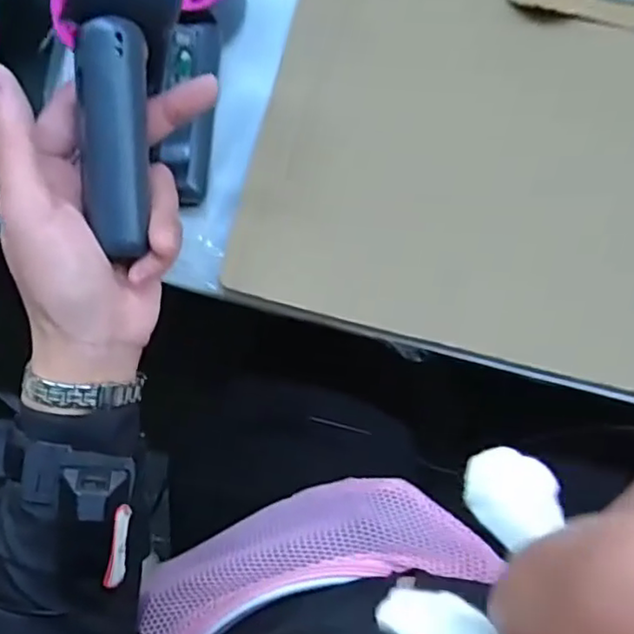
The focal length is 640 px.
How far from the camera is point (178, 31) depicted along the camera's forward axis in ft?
1.32

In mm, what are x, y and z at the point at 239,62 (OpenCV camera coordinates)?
(-54, -159, 438)

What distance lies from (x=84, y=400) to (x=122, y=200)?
3.91 inches

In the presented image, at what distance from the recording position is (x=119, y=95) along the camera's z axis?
0.30m

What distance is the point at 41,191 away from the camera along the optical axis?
285 mm

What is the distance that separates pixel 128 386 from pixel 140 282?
55 millimetres

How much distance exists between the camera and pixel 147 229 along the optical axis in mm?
317

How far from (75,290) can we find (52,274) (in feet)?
0.04

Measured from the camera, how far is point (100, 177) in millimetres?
304

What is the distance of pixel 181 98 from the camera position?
1.091 feet

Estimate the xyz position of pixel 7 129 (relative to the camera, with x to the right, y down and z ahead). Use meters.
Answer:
(-0.137, -0.080, 0.281)

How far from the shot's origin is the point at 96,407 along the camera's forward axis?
1.013 feet

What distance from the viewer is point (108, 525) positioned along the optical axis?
0.913 feet

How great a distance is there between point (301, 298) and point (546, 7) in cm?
22.8

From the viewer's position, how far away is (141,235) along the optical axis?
31.5 cm

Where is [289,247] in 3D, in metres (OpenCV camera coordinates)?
(-0.020, -0.040, 0.402)

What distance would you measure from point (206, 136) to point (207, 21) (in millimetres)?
66
